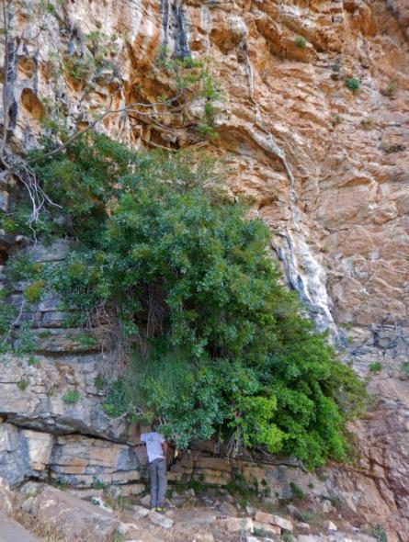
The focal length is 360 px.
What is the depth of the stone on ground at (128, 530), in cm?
366.4
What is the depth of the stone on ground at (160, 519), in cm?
454.7
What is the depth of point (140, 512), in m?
4.777
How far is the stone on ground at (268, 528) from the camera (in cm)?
492.2
